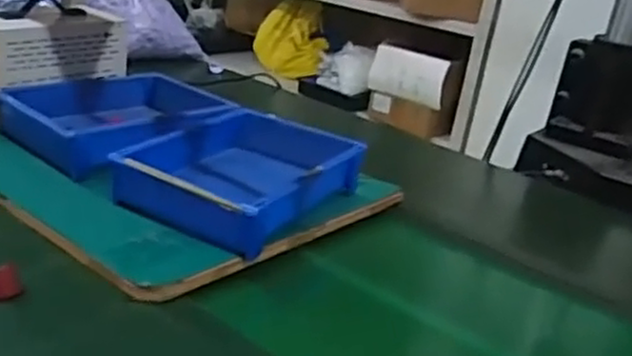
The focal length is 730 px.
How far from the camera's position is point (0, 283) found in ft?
2.236

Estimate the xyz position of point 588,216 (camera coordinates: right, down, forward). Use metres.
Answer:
(0.463, 0.066, 1.313)

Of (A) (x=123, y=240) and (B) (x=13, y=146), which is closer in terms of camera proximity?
(A) (x=123, y=240)

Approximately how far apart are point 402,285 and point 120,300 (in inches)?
17.80

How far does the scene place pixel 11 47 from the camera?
3.271 ft

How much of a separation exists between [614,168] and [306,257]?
623 mm

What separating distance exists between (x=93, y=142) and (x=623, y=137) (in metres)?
0.927

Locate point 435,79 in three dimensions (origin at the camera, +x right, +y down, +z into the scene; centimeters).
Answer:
(45.6, -38.7, 292.0)

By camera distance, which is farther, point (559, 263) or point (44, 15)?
point (559, 263)

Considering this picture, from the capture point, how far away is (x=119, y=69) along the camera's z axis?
3.847ft

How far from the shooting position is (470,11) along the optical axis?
9.310 ft

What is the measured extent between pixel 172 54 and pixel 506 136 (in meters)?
0.721

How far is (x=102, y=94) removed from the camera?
113.4 cm

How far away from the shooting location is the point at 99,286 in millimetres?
720

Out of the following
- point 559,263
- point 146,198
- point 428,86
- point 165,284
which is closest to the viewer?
point 165,284

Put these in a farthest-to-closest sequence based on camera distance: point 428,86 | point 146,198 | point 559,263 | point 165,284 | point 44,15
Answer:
point 428,86 → point 559,263 → point 44,15 → point 146,198 → point 165,284

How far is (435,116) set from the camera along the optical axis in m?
2.940

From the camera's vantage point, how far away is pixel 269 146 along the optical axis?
1.056 meters

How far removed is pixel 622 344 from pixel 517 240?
0.253m

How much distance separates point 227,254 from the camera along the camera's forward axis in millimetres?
792

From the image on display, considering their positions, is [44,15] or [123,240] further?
[44,15]

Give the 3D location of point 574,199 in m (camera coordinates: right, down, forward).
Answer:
(0.443, 0.037, 1.323)

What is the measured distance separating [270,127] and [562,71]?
2.077ft
